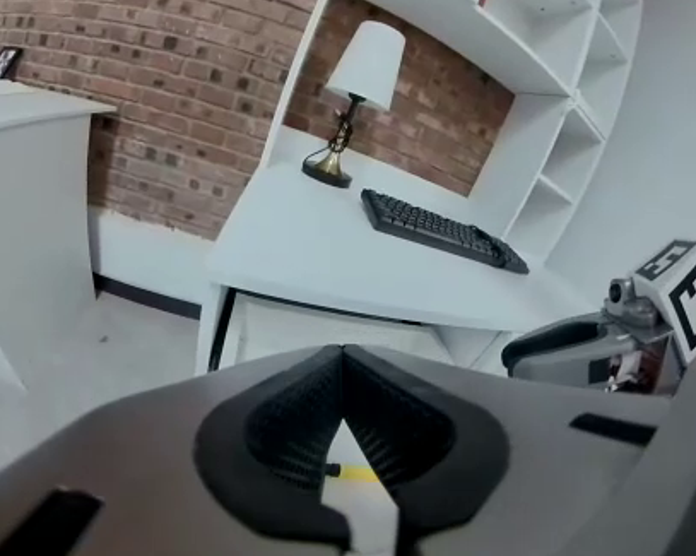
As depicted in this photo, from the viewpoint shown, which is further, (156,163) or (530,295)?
(156,163)

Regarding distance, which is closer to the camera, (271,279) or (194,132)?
(271,279)

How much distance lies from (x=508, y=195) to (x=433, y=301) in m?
0.632

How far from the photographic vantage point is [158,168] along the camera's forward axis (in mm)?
674

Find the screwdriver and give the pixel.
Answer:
(351, 474)

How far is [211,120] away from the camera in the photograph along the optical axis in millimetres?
626

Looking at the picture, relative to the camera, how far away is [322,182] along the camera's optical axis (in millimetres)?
559

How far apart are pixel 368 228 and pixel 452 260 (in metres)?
0.168

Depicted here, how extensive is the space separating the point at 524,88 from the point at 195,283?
4.525 feet

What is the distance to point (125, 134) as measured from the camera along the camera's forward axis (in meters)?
0.579

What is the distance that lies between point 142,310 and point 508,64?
5.096 feet

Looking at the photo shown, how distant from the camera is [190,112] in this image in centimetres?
59.5

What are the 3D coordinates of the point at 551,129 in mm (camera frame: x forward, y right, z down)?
(555, 600, -398)

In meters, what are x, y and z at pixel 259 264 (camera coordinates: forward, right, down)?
(0.225, -0.079, -0.011)

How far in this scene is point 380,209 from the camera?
0.443m

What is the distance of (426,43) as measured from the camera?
1.927 feet

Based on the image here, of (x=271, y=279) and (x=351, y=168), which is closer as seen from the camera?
(x=271, y=279)

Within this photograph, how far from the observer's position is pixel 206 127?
25.00 inches
